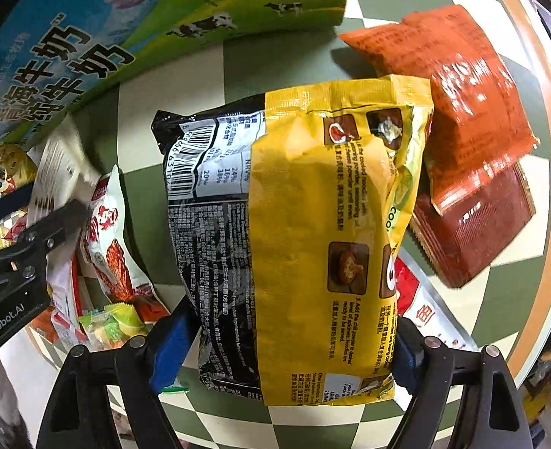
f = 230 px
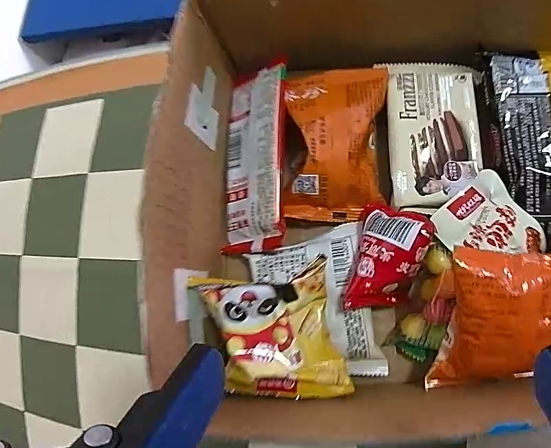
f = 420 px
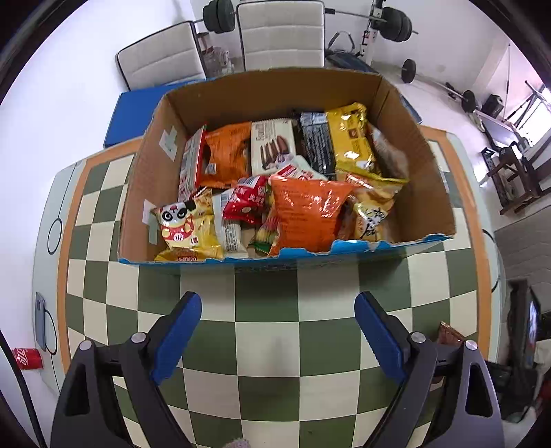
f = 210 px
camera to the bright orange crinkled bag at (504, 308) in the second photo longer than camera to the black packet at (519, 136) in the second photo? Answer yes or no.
No.
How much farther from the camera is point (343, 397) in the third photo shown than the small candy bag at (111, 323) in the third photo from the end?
0.075m.
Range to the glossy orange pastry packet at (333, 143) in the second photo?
About 0.254m.
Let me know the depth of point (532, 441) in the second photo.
About 0.230m.
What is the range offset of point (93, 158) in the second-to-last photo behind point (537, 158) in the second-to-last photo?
About 0.125m.
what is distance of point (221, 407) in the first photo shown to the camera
About 0.155m.
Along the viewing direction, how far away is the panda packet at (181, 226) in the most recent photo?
About 0.211m.
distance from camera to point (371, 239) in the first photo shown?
About 0.064m.
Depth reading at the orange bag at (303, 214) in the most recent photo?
About 0.196m.
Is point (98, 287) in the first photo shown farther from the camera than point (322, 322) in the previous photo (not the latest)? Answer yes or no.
No.
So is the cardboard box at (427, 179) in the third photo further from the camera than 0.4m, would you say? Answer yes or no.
No.
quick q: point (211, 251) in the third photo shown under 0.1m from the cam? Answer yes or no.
No.
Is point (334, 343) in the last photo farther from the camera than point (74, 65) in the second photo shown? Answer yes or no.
No.
